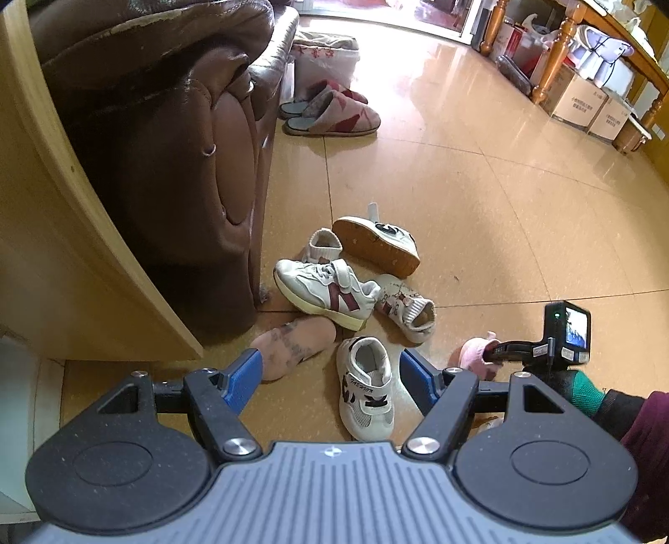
The brown leather sofa near column 180, row 138 sits 151 mm from the camera.
The depth of the wooden panel near column 63, row 251 is 142 mm.
Along the camera's viewing axis, the white strap shoe near column 366, row 387 is 375 mm out.
Of the overturned pink shoe near column 293, row 345 and the sole-up shoe near column 376, row 247, the more remote from the camera is the sole-up shoe.
